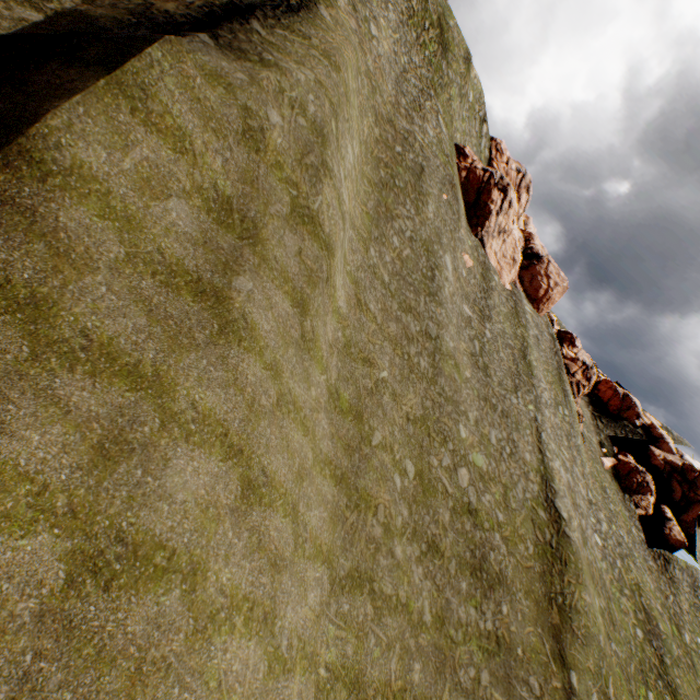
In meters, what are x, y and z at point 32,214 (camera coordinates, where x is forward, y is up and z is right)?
(8.16, 3.15, -7.40)

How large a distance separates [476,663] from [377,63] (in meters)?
43.9

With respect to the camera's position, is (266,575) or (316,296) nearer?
(266,575)

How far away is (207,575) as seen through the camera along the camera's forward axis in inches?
346

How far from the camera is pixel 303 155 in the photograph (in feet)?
50.6

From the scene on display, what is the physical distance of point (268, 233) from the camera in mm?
13383

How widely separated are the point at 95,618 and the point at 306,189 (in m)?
15.3

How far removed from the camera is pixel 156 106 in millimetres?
10727

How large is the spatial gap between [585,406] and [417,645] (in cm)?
5311

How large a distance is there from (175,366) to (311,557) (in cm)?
879

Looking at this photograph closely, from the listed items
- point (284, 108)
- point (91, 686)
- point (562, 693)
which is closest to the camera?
point (91, 686)

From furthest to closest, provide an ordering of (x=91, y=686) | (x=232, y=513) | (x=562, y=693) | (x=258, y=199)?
(x=562, y=693), (x=258, y=199), (x=232, y=513), (x=91, y=686)

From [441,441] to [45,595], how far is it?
2088 cm

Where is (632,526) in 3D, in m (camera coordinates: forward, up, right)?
(45.16, -22.79, 36.48)

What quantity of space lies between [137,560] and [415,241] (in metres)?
26.2

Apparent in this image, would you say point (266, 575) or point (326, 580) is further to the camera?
point (326, 580)

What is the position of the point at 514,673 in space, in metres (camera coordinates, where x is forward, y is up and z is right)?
(20.16, -18.61, 9.48)

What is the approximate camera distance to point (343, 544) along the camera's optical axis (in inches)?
601

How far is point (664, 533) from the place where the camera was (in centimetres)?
4669

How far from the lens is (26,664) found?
20.3ft

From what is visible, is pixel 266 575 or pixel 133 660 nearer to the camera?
pixel 133 660

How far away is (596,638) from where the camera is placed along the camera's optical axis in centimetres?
2603

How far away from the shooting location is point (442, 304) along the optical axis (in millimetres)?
28375
